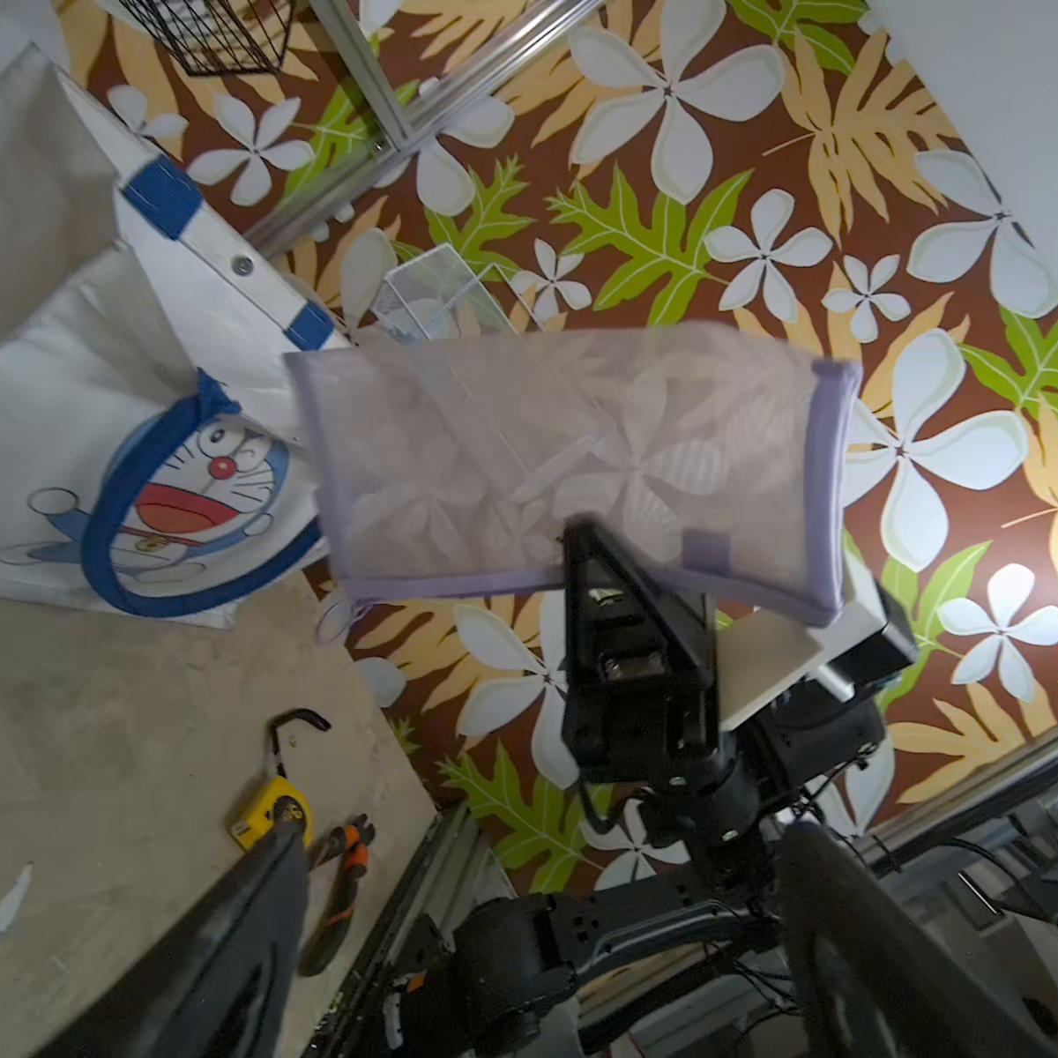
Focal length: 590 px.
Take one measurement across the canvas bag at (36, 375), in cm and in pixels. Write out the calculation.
True span ≈ 28.8 cm
Opposite edges: (2, 595), (82, 91)
Apparent span = sqrt((82 - 2)^2 + (595 - 91)^2) = 510 px
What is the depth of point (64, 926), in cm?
32.0
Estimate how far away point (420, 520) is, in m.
0.269
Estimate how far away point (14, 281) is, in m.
0.293
